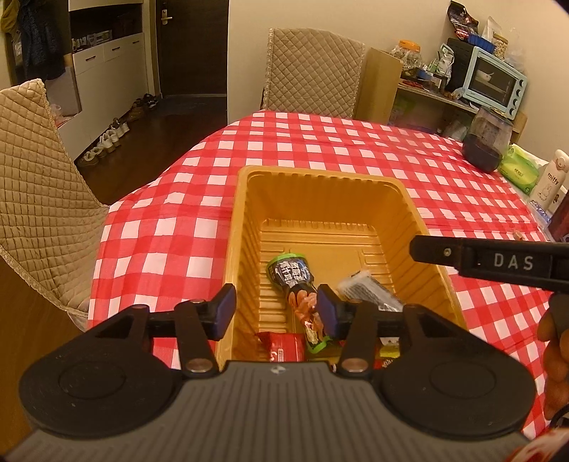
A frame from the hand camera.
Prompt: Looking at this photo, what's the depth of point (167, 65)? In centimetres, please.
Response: 250.2 centimetres

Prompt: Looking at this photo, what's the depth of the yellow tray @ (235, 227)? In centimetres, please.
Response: 24.6 centimetres

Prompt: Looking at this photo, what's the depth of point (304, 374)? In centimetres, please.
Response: 5.7 centimetres

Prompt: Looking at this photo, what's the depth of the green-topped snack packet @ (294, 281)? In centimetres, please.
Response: 25.7 centimetres

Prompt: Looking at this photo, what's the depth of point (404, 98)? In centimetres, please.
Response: 126.3 centimetres

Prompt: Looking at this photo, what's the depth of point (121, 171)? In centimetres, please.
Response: 167.0 centimetres

